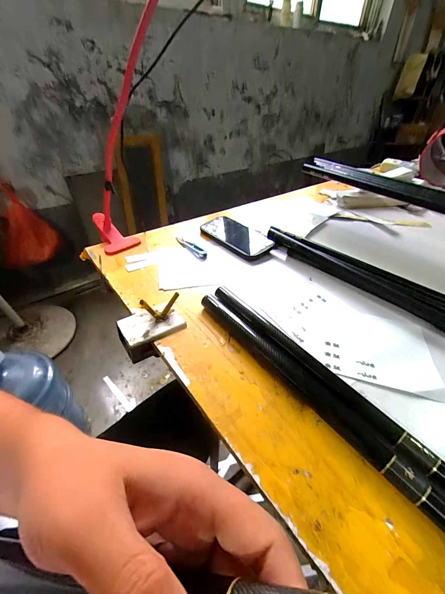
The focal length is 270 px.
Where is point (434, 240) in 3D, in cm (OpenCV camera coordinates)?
(47.0, -12.5, 58.9)

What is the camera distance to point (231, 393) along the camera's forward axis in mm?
303

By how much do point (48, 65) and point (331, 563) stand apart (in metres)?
1.580

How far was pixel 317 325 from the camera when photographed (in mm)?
388

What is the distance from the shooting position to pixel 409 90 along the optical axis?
200.7 cm

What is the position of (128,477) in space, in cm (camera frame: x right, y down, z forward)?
(-3.8, 7.4, 10.9)

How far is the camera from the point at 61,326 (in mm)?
1230

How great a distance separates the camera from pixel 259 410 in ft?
0.951

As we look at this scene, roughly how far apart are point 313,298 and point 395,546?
0.981 feet

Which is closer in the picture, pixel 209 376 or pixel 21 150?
pixel 209 376

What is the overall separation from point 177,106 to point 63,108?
0.495 metres

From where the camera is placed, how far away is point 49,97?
1101 millimetres

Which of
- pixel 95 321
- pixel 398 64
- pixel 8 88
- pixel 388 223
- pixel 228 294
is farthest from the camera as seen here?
pixel 398 64

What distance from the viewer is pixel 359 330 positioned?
1.260ft

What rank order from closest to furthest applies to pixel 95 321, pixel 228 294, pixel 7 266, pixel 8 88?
1. pixel 228 294
2. pixel 8 88
3. pixel 7 266
4. pixel 95 321

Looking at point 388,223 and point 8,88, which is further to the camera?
point 8,88

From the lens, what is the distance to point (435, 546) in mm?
211

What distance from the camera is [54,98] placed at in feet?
3.643

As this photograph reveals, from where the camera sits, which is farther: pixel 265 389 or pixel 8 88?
pixel 8 88

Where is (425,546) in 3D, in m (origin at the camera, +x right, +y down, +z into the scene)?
(0.161, 0.198, 0.211)

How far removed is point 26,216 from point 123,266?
1034mm

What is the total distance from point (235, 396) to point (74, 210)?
4.495 feet

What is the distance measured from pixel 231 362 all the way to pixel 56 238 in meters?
1.308
